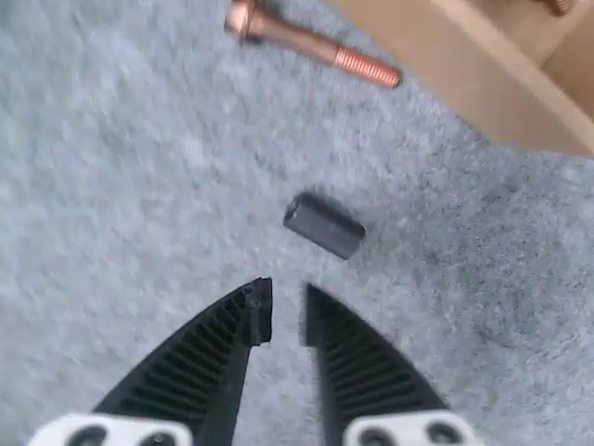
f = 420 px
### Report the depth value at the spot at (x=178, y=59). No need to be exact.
0.17 meters

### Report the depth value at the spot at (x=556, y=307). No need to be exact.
0.23 meters

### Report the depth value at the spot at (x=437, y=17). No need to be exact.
0.12 meters

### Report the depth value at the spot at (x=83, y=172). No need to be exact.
0.18 meters

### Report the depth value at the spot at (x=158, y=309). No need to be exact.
0.20 meters

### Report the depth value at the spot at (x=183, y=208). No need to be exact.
0.19 meters

